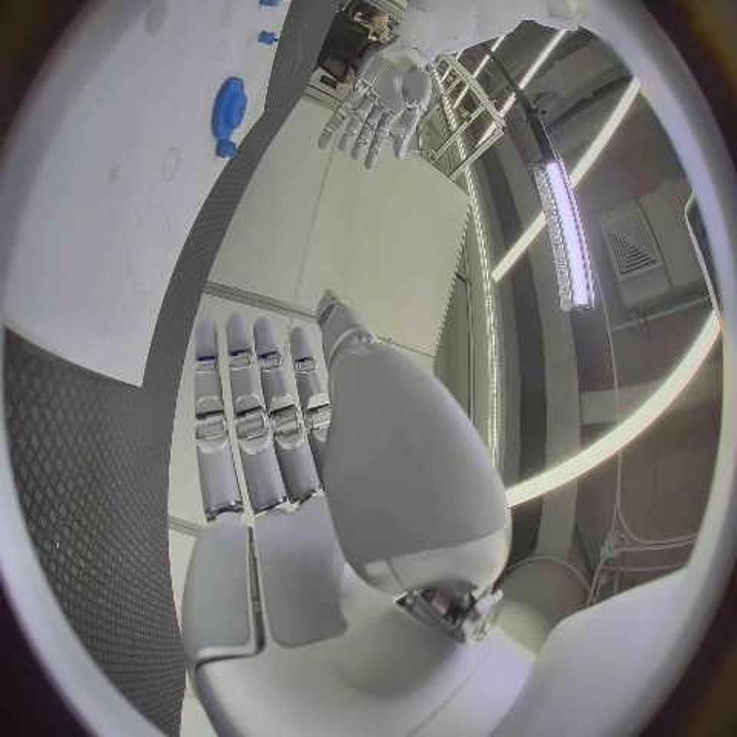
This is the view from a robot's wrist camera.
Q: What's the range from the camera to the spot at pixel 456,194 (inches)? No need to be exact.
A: 40in
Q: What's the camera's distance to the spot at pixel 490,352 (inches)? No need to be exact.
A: 70in
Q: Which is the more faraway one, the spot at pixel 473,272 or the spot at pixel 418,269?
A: the spot at pixel 473,272
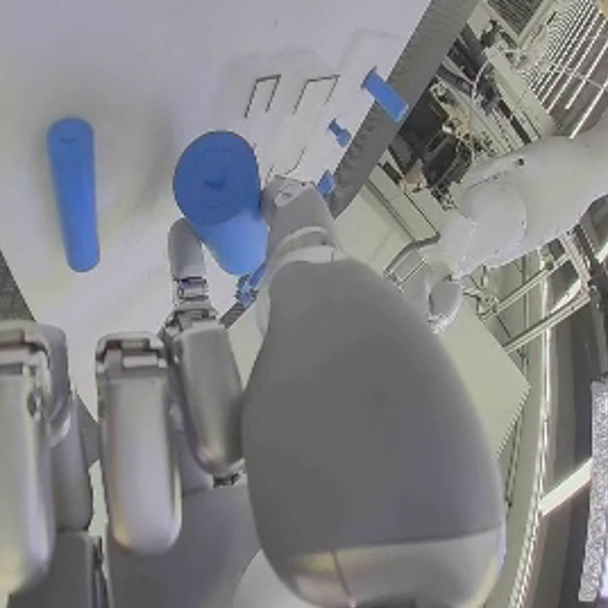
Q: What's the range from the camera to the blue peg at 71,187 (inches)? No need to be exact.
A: 3in
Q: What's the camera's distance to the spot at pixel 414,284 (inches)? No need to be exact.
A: 16in
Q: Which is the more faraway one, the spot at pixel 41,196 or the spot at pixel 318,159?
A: the spot at pixel 318,159
